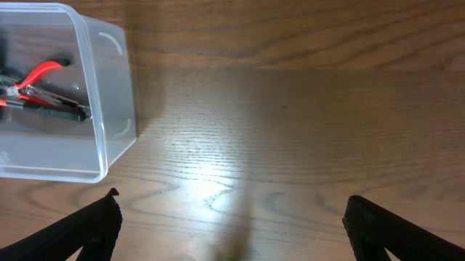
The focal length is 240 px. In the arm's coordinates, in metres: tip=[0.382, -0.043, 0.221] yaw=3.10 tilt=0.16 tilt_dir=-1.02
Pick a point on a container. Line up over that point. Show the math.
Container: pixel (55, 148)
Going straight down, the gripper lands at: (247, 105)
Offset right in the picture ≈ -0.272 m
Offset up in the picture ≈ -0.064 m
Picture right, in the arm's axes = (cos(yaw), sin(yaw)) = (cos(3.10), sin(3.10)) = (-0.999, 0.042)
Picture up, in the arm's axes = (-sin(yaw), cos(yaw)) = (-0.042, -0.999)
Move = offset right × picture right + offset up × picture up = -0.272 × (-0.999, 0.042) + (-0.064) × (-0.042, -0.999) = (0.274, 0.053) m
New position = tip + move = (0.382, -0.043) + (0.274, 0.053) = (0.656, 0.010) m
Length of the move = √(0.274² + 0.053²) = 0.279 m
Lined up to begin with (within 0.02 m)? 0.279 ≥ 0.02, so no
